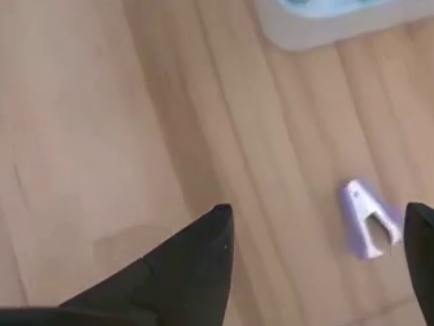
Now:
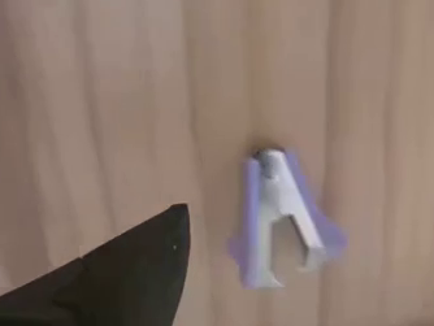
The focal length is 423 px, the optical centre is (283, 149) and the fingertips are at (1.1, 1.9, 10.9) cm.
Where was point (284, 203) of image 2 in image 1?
[368, 207]
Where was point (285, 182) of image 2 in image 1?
[364, 196]
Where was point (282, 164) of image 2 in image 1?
[359, 187]
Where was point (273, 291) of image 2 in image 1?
[378, 258]
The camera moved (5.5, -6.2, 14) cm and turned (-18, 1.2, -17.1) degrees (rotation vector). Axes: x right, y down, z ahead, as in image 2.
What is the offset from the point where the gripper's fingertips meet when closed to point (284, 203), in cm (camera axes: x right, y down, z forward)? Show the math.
Same point in image 1: (368, 207)
Lens distortion: small
With the camera's turn undone = (368, 207) rotated by (18, -1.2, 17.1) degrees = (358, 96)
Shift in y = 96 - 203 = -107 px
Pixels from centre = 96 - 149 = -53 px
Depth = (focal length * move down - pixels from centre * move ahead) / shift = (423 * (-6.2) - (-53) * 14) / (-107) = (-2622.6 - (-742)) / (-107) = -1880.6 / (-107) = 17.6 cm
Right of the camera = (x - centre x) * depth / focal length = (284 - 283) * 17.6 / 423 = 0.0 cm
Down from the camera = (y - centre y) * depth / focal length = (203 - 149) * 17.6 / 423 = 2.2 cm
Offset = (right, down, depth) - fingertips = (0.0, 2.2, 17.6) - (1.1, 1.9, 10.9) = (-1.1, 0.3, 6.7) cm
Is that point where the fingertips would close? no
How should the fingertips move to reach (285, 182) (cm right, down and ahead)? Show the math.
Same point in image 1: (364, 196)
Lens distortion: small
With the camera's turn undone = (364, 196) rotated by (18, -1.2, 17.1) degrees = (358, 85)
Shift in y = 85 - 182 = -97 px
Pixels from centre = 85 - 149 = -64 px
Depth = (focal length * move down - pixels from centre * move ahead) / shift = (423 * (-6.2) - (-64) * 14) / (-97) = (-2622.6 - (-896)) / (-97) = -1726.6 / (-97) = 17.8 cm
Right of the camera = (x - centre x) * depth / focal length = (285 - 283) * 17.8 / 423 = 0.1 cm
Down from the camera = (y - centre y) * depth / focal length = (182 - 149) * 17.8 / 423 = 1.4 cm
Offset = (right, down, depth) - fingertips = (0.1, 1.4, 17.8) - (1.1, 1.9, 10.9) = (-1.0, -0.5, 6.9) cm
Is that point where the fingertips would close? no
